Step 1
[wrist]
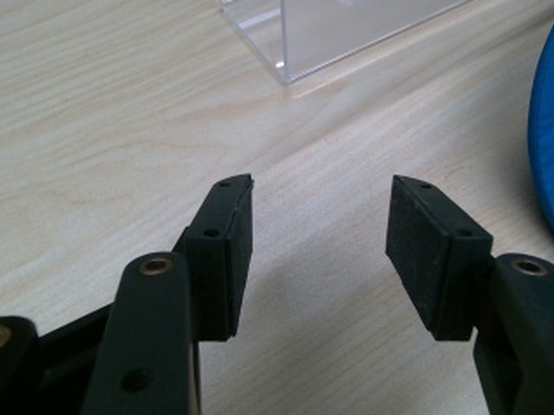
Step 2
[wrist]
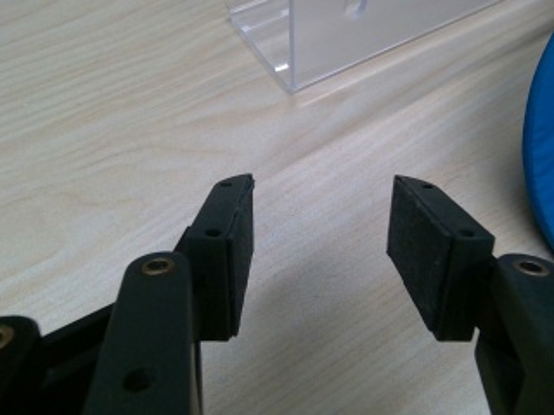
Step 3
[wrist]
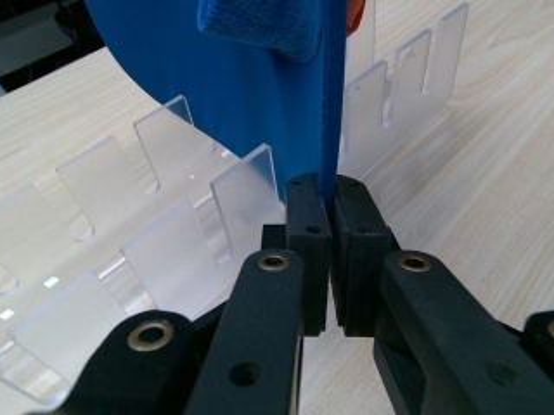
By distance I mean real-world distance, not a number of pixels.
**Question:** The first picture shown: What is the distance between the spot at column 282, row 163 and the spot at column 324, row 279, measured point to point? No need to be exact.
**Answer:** Roughly 0.05 meters.

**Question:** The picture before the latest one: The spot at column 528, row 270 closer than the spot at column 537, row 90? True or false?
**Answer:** True.

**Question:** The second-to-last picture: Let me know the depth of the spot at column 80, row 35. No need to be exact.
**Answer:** Roughly 0.20 meters.

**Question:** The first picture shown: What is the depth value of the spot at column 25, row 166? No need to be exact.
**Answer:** Roughly 0.16 meters.

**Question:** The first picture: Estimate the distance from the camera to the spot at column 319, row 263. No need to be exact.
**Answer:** Roughly 0.13 meters.

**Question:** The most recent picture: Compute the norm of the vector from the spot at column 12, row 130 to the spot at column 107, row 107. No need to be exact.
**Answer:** Roughly 0.08 meters.

